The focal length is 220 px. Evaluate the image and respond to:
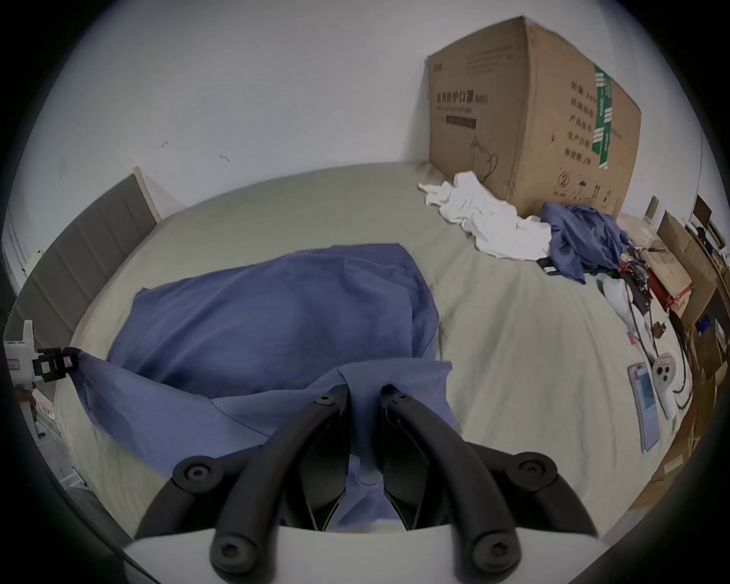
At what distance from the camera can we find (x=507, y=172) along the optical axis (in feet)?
1.16

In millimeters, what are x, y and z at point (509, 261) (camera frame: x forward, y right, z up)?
(320, 252, 54)

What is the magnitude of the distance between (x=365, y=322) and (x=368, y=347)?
3.2cm

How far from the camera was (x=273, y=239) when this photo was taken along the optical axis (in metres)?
0.43

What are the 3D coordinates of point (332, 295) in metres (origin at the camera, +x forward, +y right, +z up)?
(0.278, -0.042, -0.003)

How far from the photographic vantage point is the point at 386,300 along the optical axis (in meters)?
0.26

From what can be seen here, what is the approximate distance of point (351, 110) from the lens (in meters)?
0.67

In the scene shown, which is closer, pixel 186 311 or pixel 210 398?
pixel 210 398

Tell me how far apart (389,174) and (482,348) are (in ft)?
2.17

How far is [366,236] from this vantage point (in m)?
0.40

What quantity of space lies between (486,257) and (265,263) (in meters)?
0.38

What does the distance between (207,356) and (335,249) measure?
266 millimetres

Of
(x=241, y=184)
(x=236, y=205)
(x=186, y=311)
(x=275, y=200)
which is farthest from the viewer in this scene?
(x=241, y=184)

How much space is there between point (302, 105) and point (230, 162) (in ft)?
1.38

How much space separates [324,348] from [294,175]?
853 millimetres

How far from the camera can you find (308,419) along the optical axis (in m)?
0.07

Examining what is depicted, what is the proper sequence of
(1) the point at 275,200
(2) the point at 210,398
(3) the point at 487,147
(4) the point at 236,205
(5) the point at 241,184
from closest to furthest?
(2) the point at 210,398 → (3) the point at 487,147 → (1) the point at 275,200 → (4) the point at 236,205 → (5) the point at 241,184

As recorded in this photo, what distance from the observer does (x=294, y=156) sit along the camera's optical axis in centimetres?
78.6

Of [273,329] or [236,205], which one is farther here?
[236,205]

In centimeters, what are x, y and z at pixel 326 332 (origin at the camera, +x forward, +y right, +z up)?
(24.6, -4.5, -4.6)

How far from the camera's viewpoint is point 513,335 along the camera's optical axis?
0.744ft

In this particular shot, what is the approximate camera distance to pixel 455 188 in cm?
46.3

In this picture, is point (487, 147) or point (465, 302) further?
point (487, 147)
